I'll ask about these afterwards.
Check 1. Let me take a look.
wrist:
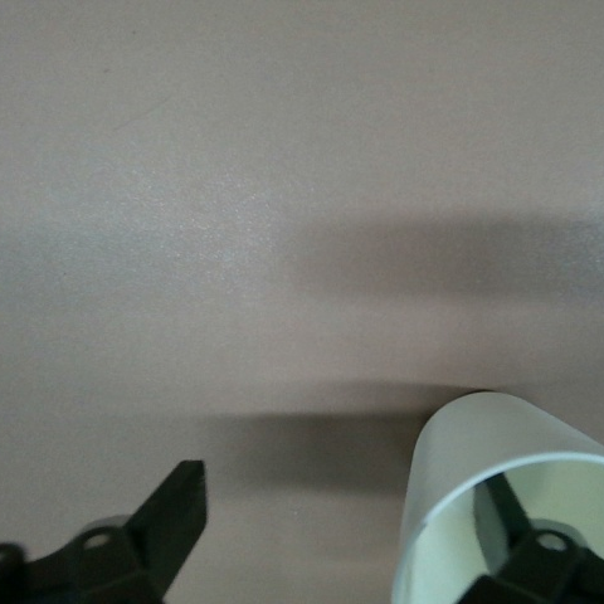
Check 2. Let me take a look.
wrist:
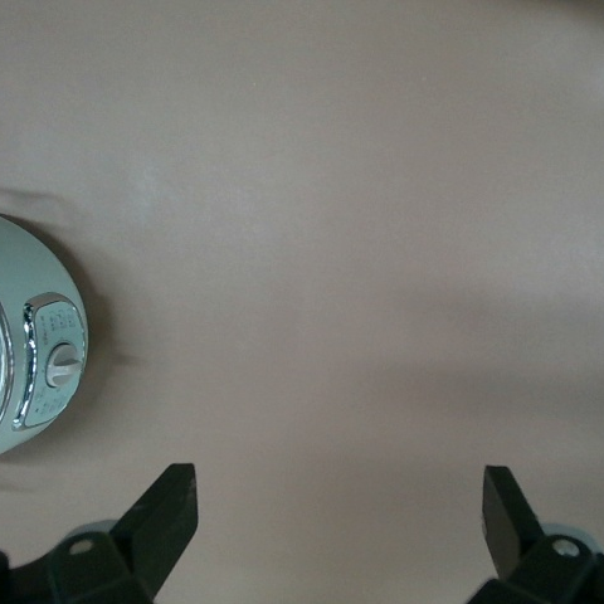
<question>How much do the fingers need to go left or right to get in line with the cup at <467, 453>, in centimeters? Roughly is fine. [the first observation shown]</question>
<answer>4 centimetres right, roughly.</answer>
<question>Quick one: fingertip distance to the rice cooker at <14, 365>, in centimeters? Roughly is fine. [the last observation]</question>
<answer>My estimate: 36 centimetres.</answer>
